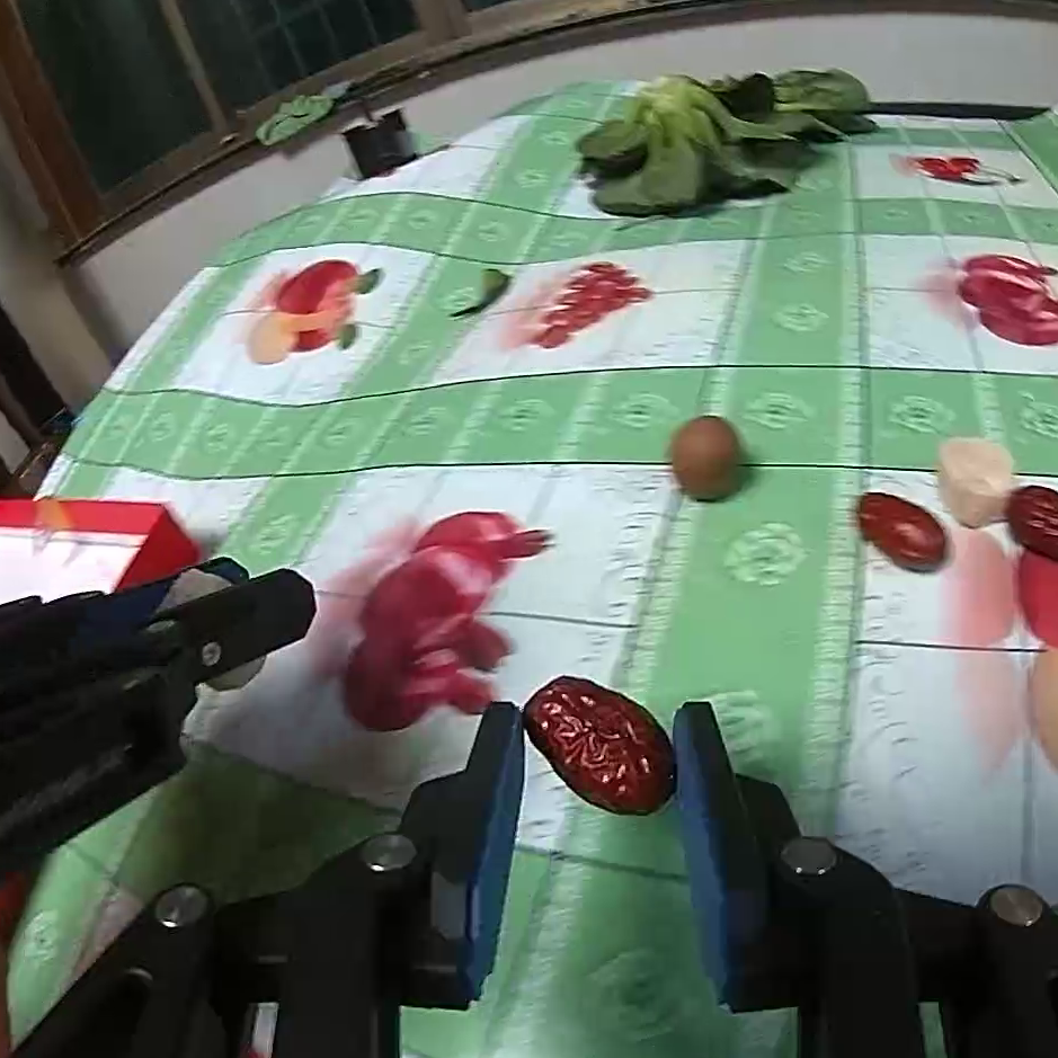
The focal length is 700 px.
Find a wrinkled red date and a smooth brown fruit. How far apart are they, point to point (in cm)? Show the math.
Wrinkled red date: pixel (601, 744), depth ≈ 11.2 cm
Smooth brown fruit: pixel (707, 453), depth ≈ 19.9 cm
Difference in the image plane ≈ 6.8 cm
Depth difference = 19.9 − 11.2 = 8.7 cm
Total distance = √(difference in the image plane² + depth difference²) = √(6.8² + 8.7²) = 11.0 cm
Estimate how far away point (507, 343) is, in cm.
31.9
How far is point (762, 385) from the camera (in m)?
0.245
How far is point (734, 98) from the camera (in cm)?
39.8
